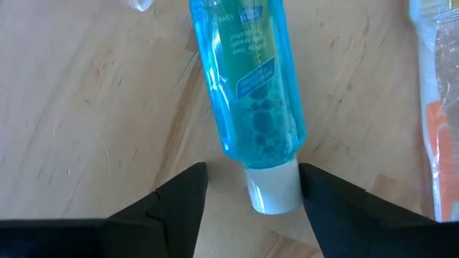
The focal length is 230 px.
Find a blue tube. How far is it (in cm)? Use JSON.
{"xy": [252, 93], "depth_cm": 8.9}
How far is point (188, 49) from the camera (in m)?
0.117
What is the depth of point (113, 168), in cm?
12.0
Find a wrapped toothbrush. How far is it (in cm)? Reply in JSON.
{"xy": [437, 114], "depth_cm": 12.2}
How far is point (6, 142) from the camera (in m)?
0.114
